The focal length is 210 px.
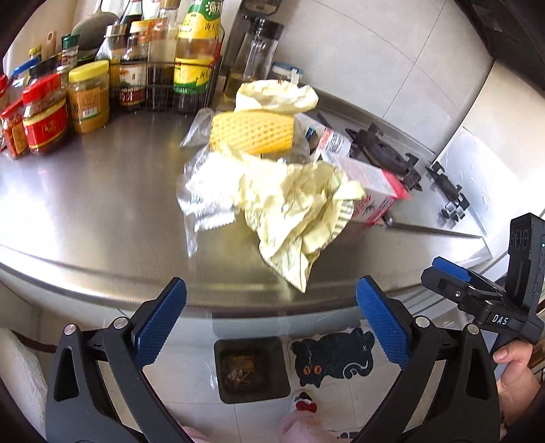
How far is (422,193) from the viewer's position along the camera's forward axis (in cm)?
43.9

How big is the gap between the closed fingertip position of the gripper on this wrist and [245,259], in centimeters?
6.0

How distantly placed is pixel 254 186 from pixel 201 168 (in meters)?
0.092

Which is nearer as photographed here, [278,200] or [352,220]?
[278,200]

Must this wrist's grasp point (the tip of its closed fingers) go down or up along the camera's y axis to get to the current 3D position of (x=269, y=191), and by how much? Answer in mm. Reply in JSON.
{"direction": "up", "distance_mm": 57}

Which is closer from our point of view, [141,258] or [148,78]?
[141,258]

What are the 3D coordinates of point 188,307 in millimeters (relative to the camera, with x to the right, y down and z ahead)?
(-66, 68, 143)

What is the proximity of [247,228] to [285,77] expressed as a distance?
1.391 feet

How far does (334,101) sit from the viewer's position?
588 millimetres

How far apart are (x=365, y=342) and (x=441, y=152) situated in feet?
3.703

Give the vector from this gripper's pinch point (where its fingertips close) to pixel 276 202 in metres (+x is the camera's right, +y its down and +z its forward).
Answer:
(0.003, -0.048, 0.034)

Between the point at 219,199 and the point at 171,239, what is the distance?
0.211ft

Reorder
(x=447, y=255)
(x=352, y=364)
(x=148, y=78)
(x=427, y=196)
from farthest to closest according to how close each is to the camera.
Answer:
(x=352, y=364) > (x=427, y=196) > (x=447, y=255) > (x=148, y=78)

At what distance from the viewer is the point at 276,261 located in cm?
18.6

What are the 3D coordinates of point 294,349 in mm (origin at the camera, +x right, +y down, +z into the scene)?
(105, 623, 866)

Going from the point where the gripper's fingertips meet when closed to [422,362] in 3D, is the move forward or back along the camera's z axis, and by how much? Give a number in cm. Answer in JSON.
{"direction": "back", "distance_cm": 8.9}

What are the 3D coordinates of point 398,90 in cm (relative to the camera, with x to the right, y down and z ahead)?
(46.7, -47.9, 56.6)

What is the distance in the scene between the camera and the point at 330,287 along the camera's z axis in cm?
19.5

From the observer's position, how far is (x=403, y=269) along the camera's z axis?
0.248 metres

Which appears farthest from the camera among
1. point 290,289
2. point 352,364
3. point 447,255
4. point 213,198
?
point 352,364

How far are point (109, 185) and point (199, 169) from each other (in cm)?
11.0

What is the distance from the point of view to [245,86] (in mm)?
230

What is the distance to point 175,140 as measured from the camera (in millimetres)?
260

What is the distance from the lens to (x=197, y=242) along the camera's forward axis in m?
0.180

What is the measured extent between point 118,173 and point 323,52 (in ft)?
2.031

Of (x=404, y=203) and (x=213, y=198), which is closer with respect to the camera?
(x=213, y=198)

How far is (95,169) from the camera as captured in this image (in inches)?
7.19
